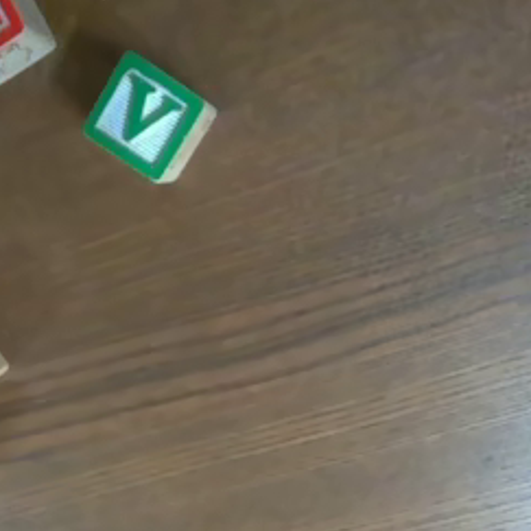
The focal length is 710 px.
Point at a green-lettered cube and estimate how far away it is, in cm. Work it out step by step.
Location: (149, 119)
Opposite edges: (105, 91), (192, 149)
Size in the image = √((192 - 105)² + (149 - 91)²) = 105 px
Actual size ≈ 3.3 cm
Distance = focal length · actual size / size in the image = 710 · 3.3 / 105 = 22.3 cm
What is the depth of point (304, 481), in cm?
27.7
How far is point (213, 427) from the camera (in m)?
0.277
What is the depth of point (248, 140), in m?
0.251
